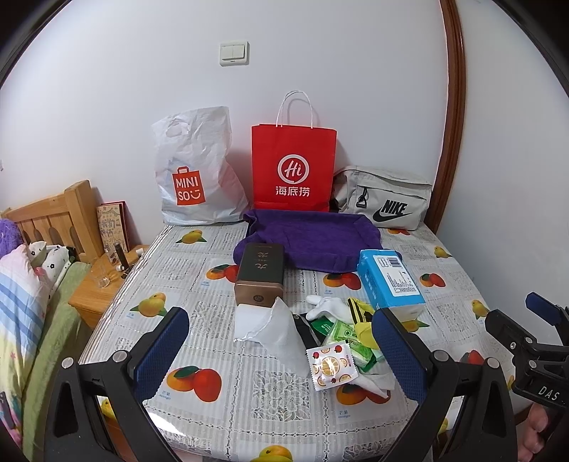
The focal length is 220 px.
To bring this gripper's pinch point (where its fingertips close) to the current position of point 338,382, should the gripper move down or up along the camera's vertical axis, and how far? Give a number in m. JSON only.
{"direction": "down", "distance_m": 0.151}

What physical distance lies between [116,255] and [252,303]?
2.226 ft

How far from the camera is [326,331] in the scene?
33.6cm

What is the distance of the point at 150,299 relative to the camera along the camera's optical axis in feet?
1.214

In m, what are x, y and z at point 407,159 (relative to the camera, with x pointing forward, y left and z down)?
(0.666, -0.470, -0.326)

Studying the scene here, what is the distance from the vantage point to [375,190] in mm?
596

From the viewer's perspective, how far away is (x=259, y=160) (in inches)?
22.08

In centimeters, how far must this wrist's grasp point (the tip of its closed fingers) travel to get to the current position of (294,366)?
20.7

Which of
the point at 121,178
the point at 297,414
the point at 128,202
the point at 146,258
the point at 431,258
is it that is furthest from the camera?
the point at 128,202

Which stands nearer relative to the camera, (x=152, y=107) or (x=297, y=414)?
(x=297, y=414)

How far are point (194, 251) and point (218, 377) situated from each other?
32.4cm

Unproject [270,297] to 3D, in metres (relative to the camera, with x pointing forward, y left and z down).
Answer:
(0.356, 0.017, 0.083)

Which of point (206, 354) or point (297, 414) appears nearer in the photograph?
point (297, 414)

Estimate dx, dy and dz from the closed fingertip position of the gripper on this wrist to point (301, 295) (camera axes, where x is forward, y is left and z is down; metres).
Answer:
(0.281, -0.039, 0.058)

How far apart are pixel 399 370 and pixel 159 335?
104mm

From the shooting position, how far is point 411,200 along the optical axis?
1.977ft

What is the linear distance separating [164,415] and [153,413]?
0.062 ft

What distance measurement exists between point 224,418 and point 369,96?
875 mm

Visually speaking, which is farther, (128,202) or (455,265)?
(128,202)

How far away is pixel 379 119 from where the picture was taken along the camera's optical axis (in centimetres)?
59.3

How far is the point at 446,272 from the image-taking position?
0.476 meters

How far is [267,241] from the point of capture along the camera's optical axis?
0.530 m

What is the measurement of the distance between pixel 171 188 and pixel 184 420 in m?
0.534

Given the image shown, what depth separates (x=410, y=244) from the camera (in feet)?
1.918

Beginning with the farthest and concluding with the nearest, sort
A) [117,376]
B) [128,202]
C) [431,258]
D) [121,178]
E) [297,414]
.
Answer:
[128,202] → [121,178] → [431,258] → [297,414] → [117,376]

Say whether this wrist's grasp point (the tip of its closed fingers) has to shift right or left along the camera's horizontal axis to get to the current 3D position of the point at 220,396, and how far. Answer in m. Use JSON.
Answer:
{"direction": "left", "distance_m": 0.083}

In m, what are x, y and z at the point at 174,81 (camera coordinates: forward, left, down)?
(0.496, 0.350, -0.542)
